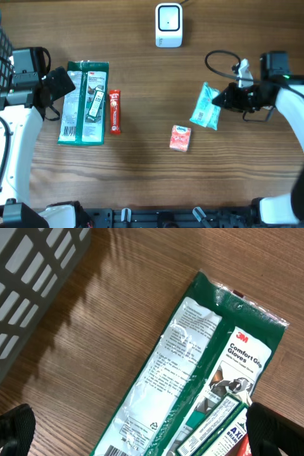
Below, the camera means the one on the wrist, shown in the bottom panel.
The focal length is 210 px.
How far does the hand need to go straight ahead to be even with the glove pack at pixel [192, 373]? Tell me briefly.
About 12.6 cm, forward only.
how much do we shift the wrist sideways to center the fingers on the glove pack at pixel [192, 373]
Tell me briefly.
5.8 cm right, roughly.
